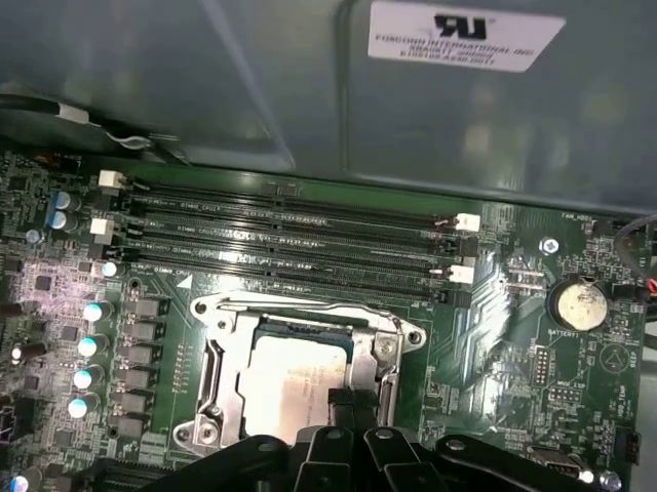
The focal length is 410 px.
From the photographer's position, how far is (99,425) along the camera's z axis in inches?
7.15

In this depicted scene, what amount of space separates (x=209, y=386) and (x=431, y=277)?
107 mm

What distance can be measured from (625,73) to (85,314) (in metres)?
0.20

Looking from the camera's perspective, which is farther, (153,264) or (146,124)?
(153,264)

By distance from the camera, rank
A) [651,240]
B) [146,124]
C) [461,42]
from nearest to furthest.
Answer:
[461,42], [146,124], [651,240]

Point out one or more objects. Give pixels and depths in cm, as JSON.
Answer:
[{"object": "round coin battery", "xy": [577, 304], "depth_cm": 16.9}, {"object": "green motherboard", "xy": [493, 338], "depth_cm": 17.6}, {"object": "cpu", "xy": [293, 384], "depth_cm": 17.1}]

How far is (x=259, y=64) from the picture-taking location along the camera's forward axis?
90mm

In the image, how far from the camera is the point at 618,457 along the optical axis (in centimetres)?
17.1

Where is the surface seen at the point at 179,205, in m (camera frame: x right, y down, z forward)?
(-0.068, -0.021, 0.184)

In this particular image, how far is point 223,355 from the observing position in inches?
6.89

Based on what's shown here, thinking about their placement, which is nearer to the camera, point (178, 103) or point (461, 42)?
point (461, 42)

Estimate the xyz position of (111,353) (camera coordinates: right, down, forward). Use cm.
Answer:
(-9.9, 4.6, 18.3)

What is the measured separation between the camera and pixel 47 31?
8.9 centimetres

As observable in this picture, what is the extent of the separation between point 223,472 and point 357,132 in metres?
0.10

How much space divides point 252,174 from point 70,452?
0.15 m

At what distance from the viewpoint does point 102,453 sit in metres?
0.18

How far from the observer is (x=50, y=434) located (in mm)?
183

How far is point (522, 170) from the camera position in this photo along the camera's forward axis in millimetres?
139
